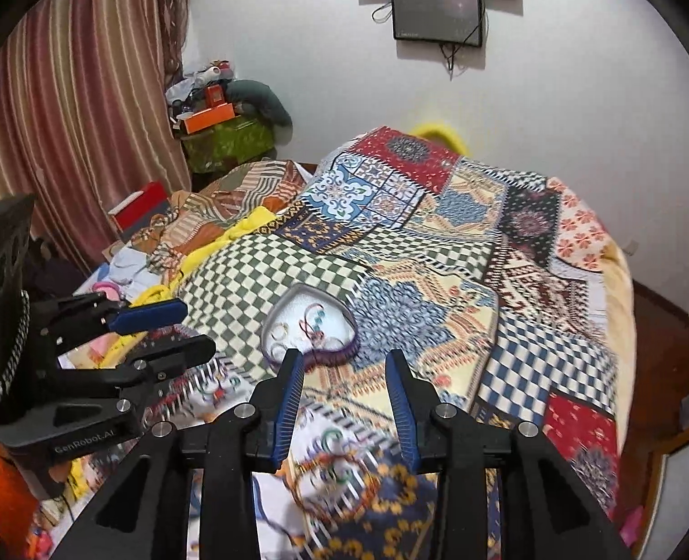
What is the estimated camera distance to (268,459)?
2.40 inches

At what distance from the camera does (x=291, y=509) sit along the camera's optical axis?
0.495 ft

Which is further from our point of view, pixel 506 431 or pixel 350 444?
pixel 350 444

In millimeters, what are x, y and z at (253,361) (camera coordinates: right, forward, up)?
(-102, 292, -90)

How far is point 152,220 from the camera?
847 mm

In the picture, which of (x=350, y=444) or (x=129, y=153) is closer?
(x=350, y=444)

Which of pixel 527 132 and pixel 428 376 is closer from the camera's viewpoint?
pixel 428 376

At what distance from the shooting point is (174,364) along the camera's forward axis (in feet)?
0.395

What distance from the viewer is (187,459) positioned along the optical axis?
2.32 inches

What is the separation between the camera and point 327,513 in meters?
0.150

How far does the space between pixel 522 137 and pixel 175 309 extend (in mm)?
1418

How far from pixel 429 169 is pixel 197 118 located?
127.1 centimetres

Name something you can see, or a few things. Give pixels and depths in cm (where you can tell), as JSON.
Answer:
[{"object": "red box", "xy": [140, 205], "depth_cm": 95.1}, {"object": "curtain", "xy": [78, 103]}, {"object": "orange carton", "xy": [214, 114], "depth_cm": 118.9}]

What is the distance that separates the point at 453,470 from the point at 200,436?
7.0 centimetres

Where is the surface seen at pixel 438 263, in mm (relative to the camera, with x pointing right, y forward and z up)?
(130, 375, 23)

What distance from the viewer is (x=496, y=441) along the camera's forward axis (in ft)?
0.205

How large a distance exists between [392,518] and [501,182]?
2.305ft

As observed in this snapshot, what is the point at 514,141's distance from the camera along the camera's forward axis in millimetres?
1017
